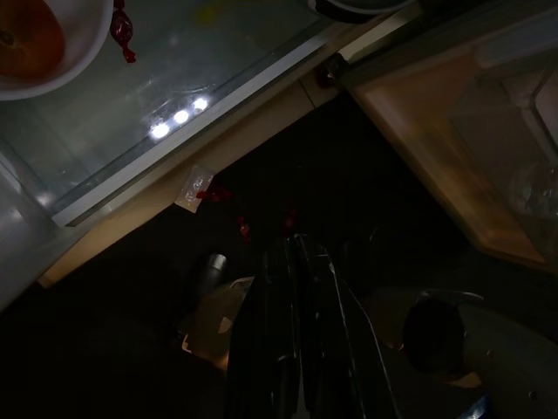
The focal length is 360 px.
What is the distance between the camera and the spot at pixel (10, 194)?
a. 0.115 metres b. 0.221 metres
b
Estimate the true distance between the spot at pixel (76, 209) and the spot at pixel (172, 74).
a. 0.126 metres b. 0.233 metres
b
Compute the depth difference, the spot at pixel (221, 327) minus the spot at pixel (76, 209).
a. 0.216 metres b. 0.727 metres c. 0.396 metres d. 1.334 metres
a
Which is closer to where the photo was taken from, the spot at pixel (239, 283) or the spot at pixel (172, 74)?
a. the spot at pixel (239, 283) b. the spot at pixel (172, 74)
b
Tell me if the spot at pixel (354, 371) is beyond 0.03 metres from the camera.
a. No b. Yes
b
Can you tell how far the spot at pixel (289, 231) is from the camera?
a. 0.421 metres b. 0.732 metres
b
